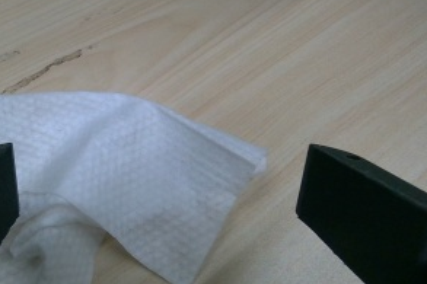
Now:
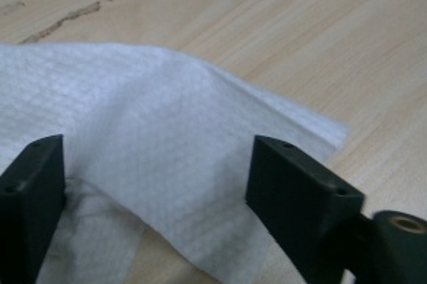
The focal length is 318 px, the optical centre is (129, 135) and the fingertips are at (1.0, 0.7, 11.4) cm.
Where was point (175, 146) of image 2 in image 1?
[130, 169]
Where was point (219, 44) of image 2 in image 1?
[177, 83]
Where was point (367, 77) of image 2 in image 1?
[298, 109]
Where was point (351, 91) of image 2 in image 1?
[284, 120]
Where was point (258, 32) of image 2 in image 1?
[210, 73]
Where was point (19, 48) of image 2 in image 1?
[7, 97]
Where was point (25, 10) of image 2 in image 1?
[20, 57]
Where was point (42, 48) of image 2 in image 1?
[25, 97]
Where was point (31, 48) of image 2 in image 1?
[16, 97]
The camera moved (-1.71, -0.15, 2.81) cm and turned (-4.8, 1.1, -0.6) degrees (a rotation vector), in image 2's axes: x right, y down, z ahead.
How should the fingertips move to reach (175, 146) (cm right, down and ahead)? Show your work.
Same point in image 1: (130, 169)
Lens distortion: small
With the camera's turn undone = (130, 169) rotated by (4.8, -1.1, 0.6) degrees = (124, 142)
Parallax in x = 124 - 175 = -51 px
Pixels from centre = 124 - 129 = -5 px
Depth = (focal length * move right - pixels from centre * move ahead) / parallax = (318 * (-1.71) - (-5) * 2.81) / (-51) = (-543.78 - (-14.05)) / (-51) = -529.73 / (-51) = 10.4 cm
Right of the camera = (x - centre x) * depth / focal length = (175 - 129) * 10.4 / 318 = 1.5 cm
Down from the camera = (y - centre y) * depth / focal length = (146 - 135) * 10.4 / 318 = 0.4 cm
From the fingertips = (right, down, depth) - fingertips = (1.5, 0.4, 10.4) - (1.0, 0.7, 11.4) = (0.5, -0.3, -1.0) cm
Is that point where the fingertips would close? yes
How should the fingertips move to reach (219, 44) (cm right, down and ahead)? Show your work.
Same point in image 1: (177, 83)
Lens distortion: small
With the camera's turn undone = (177, 83) rotated by (4.8, -1.1, 0.6) degrees = (172, 56)
Parallax in x = 172 - 219 = -47 px
Pixels from centre = 172 - 129 = 43 px
Depth = (focal length * move right - pixels from centre * move ahead) / parallax = (318 * (-1.71) - 43 * 2.81) / (-47) = (-543.78 - 120.83) / (-47) = -664.61 / (-47) = 14.1 cm
Right of the camera = (x - centre x) * depth / focal length = (219 - 129) * 14.1 / 318 = 4.0 cm
Down from the camera = (y - centre y) * depth / focal length = (44 - 135) * 14.1 / 318 = -4.0 cm
From the fingertips = (right, down, depth) - fingertips = (4.0, -4.0, 14.1) - (1.0, 0.7, 11.4) = (3.0, -4.7, 2.7) cm
Is that point where the fingertips would close? no
